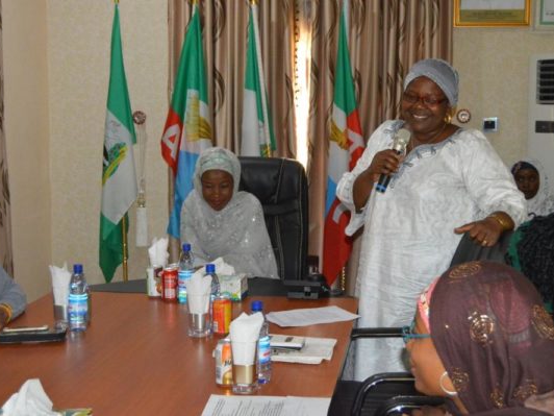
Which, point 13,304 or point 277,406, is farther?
point 13,304

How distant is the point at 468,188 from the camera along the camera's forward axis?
2.85m

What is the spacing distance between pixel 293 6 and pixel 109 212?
162cm

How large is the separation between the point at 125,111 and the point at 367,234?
2134mm

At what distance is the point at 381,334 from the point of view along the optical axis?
8.40 feet

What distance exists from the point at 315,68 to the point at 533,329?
3.44 meters

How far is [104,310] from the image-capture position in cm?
276

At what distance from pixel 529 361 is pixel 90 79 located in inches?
162

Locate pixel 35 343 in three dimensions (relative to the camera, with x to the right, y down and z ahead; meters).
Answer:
(-0.71, 0.40, 2.34)

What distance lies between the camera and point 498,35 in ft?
15.3

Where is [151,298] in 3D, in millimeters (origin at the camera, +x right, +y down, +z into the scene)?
(-459, 332, 2931)

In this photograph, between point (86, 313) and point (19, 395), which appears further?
point (86, 313)

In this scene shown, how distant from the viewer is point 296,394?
196 cm

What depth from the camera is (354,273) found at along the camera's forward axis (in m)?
4.75

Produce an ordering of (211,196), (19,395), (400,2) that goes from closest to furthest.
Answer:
(19,395)
(211,196)
(400,2)

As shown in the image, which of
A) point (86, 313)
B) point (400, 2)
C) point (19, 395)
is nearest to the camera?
point (19, 395)

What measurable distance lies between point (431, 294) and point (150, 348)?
107 centimetres

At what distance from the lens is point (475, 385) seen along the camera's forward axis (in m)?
1.43

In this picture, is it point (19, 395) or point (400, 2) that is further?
point (400, 2)

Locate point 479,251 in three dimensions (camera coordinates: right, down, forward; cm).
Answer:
(64, 14, 252)

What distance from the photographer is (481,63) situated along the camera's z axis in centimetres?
469

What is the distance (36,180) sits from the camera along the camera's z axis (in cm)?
497

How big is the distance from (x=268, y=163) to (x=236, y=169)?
146 mm
